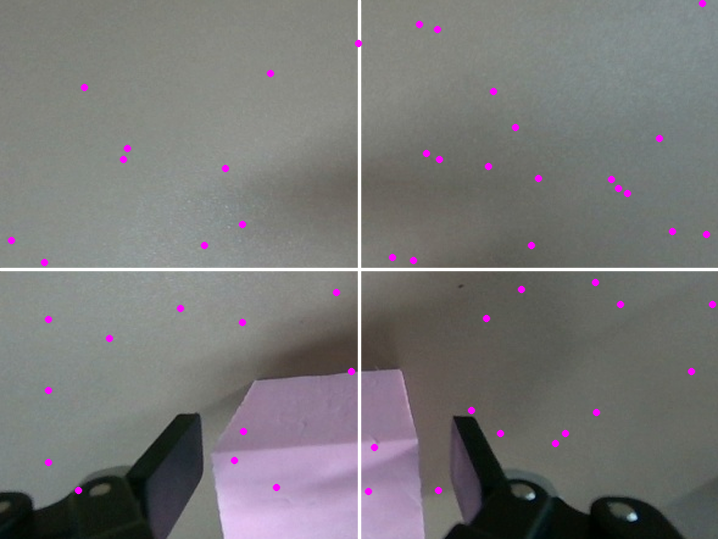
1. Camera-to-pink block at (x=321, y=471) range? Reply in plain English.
As far as I can tell, the pink block at (x=321, y=471) is 14 cm from the camera.
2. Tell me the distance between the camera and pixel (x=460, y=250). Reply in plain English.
Along the camera's viewing axis, pixel (x=460, y=250) is 19 cm out.
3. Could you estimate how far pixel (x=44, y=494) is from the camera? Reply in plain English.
From the lens, pixel (x=44, y=494) is about 21 cm away.
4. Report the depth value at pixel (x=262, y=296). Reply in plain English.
Pixel (x=262, y=296) appears at a camera distance of 20 cm.
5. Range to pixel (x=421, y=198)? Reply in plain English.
The range from the camera to pixel (x=421, y=198) is 19 cm.
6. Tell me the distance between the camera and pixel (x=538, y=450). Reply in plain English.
Pixel (x=538, y=450) has a depth from the camera of 20 cm.
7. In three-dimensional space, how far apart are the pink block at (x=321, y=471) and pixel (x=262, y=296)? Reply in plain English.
Straight-line distance, the pink block at (x=321, y=471) to pixel (x=262, y=296): 8 cm.
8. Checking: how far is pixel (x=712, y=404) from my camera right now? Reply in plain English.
From where the picture was taken, pixel (x=712, y=404) is about 20 cm away.
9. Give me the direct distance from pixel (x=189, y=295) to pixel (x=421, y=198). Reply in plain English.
Measured point to point, pixel (x=189, y=295) and pixel (x=421, y=198) are 10 cm apart.
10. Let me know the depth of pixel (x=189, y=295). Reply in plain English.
The depth of pixel (x=189, y=295) is 20 cm.
